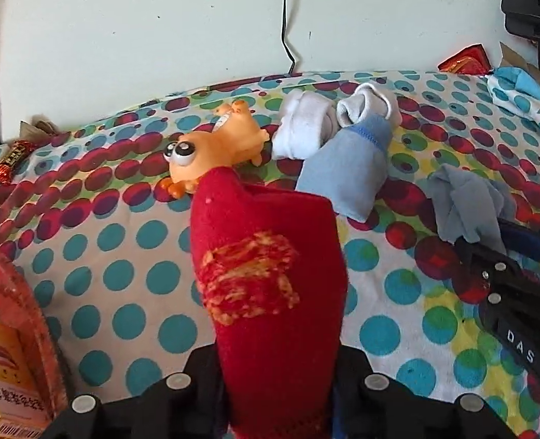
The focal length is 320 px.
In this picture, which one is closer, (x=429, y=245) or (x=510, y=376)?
(x=510, y=376)

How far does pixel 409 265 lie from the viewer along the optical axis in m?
0.187

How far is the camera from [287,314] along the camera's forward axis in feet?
0.264

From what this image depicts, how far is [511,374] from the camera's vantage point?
0.134 m

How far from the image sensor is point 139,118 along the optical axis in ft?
1.010

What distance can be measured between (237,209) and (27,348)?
0.641ft

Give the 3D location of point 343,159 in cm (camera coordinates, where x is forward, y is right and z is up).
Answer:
(19.2, 4.6, 3.8)

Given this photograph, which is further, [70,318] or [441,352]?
[70,318]

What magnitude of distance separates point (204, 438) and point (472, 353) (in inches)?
6.37

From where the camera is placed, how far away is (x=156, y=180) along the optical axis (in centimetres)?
24.8

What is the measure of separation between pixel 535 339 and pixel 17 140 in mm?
488

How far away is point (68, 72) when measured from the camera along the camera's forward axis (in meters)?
0.269

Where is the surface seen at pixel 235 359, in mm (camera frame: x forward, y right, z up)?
(78, -9, -37)

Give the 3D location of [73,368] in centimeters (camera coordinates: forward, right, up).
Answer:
(15.6, -12.4, -9.1)

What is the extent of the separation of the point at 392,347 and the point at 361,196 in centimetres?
9.3

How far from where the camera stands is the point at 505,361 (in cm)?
14.0

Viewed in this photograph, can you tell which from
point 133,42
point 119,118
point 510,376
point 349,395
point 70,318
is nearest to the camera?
point 349,395

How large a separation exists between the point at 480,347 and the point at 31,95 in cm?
47.4

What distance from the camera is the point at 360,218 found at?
0.196 meters

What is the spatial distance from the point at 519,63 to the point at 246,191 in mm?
454

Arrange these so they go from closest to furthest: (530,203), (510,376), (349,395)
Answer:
(349,395)
(510,376)
(530,203)

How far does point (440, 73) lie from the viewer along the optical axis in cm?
33.7

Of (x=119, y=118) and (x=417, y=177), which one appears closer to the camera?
(x=417, y=177)
